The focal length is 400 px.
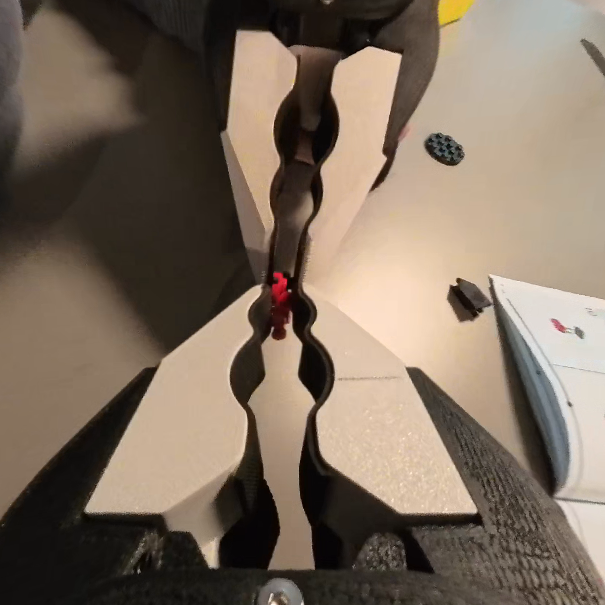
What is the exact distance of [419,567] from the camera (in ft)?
0.192

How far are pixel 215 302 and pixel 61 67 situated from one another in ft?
0.595

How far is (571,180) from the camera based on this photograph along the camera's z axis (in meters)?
0.368

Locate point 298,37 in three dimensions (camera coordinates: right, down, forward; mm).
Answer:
(-3, -108, 172)

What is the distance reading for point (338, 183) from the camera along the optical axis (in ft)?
0.503

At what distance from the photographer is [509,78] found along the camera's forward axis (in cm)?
44.5

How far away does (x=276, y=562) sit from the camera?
0.139m

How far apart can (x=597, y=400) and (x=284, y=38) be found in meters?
0.225

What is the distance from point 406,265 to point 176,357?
0.586 feet

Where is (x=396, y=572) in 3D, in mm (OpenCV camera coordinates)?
(12, 36, 52)

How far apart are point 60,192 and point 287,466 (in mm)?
170

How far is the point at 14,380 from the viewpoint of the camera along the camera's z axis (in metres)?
0.143

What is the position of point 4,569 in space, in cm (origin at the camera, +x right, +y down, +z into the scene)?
(-4.3, 3.9, 5.3)

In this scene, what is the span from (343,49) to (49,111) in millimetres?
163

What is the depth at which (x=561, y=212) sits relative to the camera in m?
0.334

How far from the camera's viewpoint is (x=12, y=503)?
0.405 feet

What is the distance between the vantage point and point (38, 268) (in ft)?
0.558
